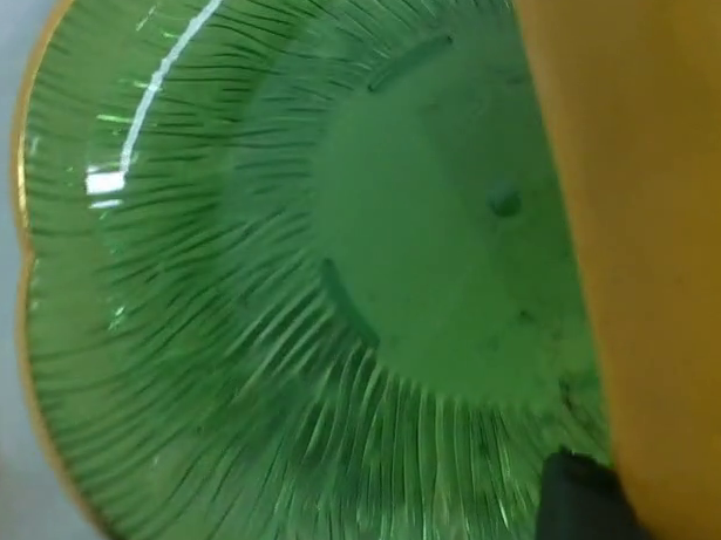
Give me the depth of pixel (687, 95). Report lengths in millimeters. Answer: 85 millimeters
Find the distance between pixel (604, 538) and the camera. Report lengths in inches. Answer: 3.9 inches
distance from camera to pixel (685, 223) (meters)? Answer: 0.088 meters
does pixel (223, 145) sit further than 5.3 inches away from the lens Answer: yes
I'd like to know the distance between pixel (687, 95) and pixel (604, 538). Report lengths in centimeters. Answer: 4.1 centimeters
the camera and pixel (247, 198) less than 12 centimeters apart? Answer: no
